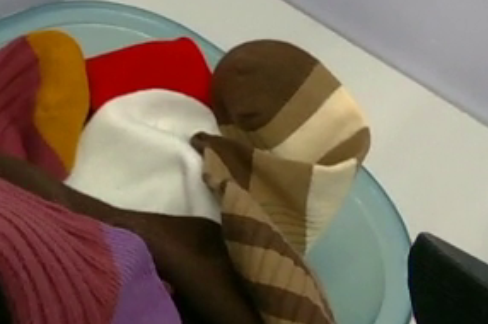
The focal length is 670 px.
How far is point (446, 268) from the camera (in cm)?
13.1
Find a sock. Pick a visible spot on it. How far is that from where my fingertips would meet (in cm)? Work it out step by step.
Where the fingertips would meet: at (205, 259), depth ≈ 14.9 cm
Sock: at (156, 63), depth ≈ 34.4 cm
Forward = object depth - fingertip depth = 34.4 - 14.9 = 19.5 cm
Right of the fingertips ≈ -2.9 cm
Down from the fingertips ≈ -7.6 cm
Straight-line distance = √(forward² + right² + down²) = √(19.5² + (-2.9)² + (-7.6)²) = 21.1 cm
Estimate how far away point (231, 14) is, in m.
0.565
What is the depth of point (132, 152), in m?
0.320
